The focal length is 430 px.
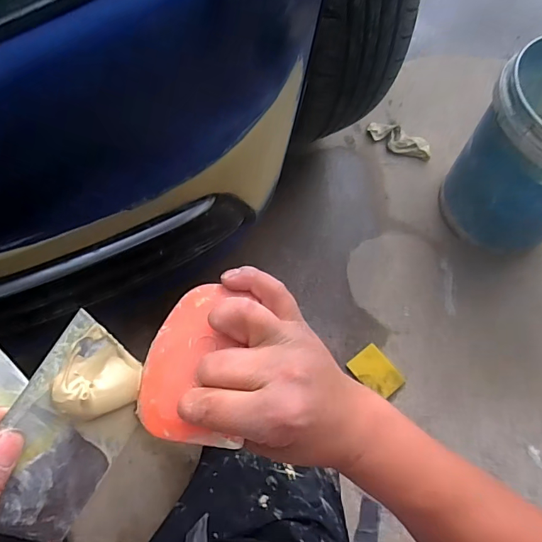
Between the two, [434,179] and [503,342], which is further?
[434,179]

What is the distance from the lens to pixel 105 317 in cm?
57.8

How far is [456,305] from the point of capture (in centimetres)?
94.5

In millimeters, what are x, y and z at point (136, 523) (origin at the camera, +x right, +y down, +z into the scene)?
(-241, 451, 776)

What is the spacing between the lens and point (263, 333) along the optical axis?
0.271m

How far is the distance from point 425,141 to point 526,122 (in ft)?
1.292

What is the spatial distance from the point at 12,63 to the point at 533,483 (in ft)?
3.262

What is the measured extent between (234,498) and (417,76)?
112.6 centimetres

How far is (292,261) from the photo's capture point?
95.9cm

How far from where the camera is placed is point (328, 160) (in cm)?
108.9

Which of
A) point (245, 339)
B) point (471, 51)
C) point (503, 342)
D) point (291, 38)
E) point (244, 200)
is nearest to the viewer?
point (245, 339)

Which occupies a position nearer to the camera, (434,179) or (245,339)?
(245,339)

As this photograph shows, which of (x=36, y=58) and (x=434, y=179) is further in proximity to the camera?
(x=434, y=179)

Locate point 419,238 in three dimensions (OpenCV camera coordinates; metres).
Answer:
(0.347, -0.076, 1.012)

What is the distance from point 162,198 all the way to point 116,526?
26.05 inches

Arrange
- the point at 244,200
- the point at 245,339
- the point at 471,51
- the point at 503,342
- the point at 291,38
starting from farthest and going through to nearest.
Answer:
the point at 471,51 → the point at 503,342 → the point at 244,200 → the point at 291,38 → the point at 245,339

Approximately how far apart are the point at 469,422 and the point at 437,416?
6.1cm

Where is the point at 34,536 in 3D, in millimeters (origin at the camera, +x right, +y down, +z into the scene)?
(-145, 163, 266)

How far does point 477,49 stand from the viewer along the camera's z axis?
1275 millimetres

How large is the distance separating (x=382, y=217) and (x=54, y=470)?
90.3cm

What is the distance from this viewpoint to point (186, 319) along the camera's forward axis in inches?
11.38

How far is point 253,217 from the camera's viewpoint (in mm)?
622

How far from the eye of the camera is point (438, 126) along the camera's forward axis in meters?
1.124
